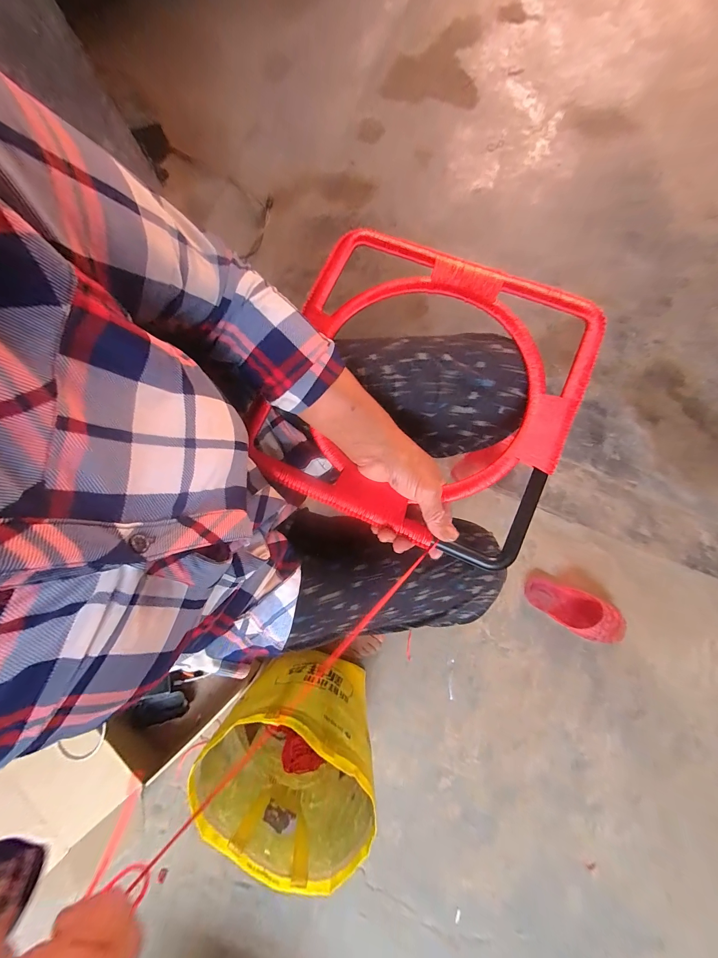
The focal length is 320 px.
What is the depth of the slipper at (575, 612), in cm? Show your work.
Edges: (524, 586), (624, 633)
True size parallel to the image plane ≈ 25.0 cm
Apparent size = √((624 - 524)² + (633 - 586)²) = 110 px
Distance = focal length × true size / apparent size = 320 × 25.0 / 110 = 72.7 cm
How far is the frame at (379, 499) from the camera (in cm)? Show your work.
Edges: (302, 309), (572, 426)
True size parallel to the image plane ≈ 33.4 cm
Apparent size = √((572 - 302)² + (426 - 309)²) = 294 px
Distance = focal length × true size / apparent size = 320 × 33.4 / 294 = 36.4 cm
